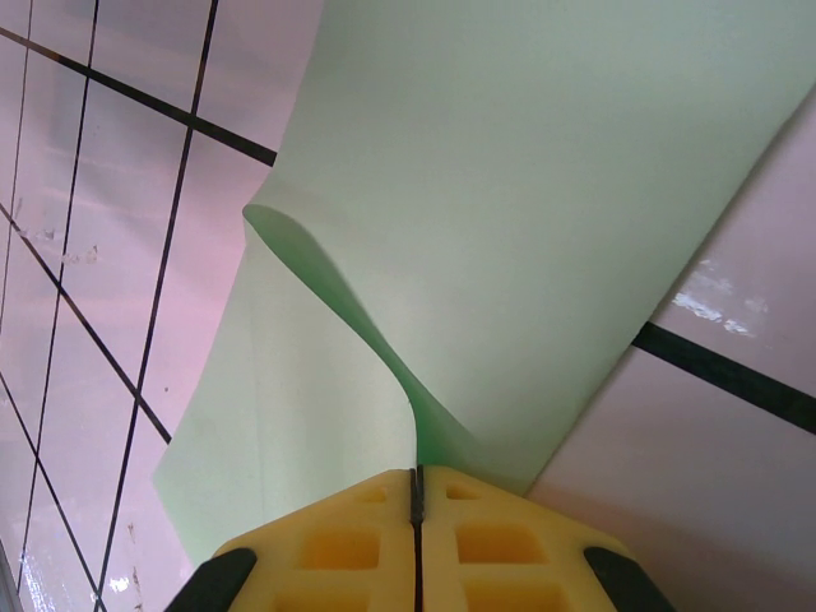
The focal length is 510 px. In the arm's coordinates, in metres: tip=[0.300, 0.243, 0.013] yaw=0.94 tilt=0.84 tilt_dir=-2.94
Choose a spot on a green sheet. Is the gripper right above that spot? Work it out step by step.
Green sheet: pixel (500, 177)
Going straight down, the gripper lands at: (433, 491)
Error right in the picture ≈ 0.017 m
Error up in the picture ≈ 0.056 m
Picture right, in the arm's axes = (cos(yaw), sin(yaw)) = (cos(0.94), sin(0.94)) = (0.590, 0.808)
Picture up, in the arm's axes = (-sin(yaw), cos(yaw)) = (-0.808, 0.590)
Move = error right × picture right + error up × picture up = 0.017 × (0.590, 0.808) + 0.056 × (-0.808, 0.590) = (-0.035, 0.047) m
Goal = tip + move = (0.300, 0.243) + (-0.035, 0.047) = (0.265, 0.290) m
Length of the move = √((-0.035)² + 0.047²) = 0.059 m
Lined up (within 0.02 m)? 0.059 ≥ 0.02, so no
